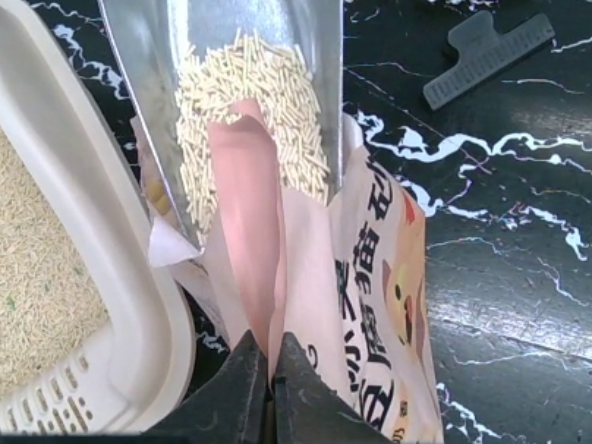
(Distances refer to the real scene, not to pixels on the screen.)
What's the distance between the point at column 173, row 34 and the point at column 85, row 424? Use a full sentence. As the crow flies, the point at column 173, row 34 to the point at column 85, row 424 is 0.237 metres.
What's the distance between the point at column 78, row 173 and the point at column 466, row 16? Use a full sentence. As the crow flies, the point at column 78, row 173 to the point at column 466, row 16 is 0.299 metres.
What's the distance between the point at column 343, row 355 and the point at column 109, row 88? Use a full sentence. As the crow flies, the point at column 343, row 355 to the point at column 109, row 88 is 0.384 metres.
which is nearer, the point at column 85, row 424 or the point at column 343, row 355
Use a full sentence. Between the point at column 343, row 355 and the point at column 85, row 424, the nearer to the camera turns out to be the point at column 343, row 355.
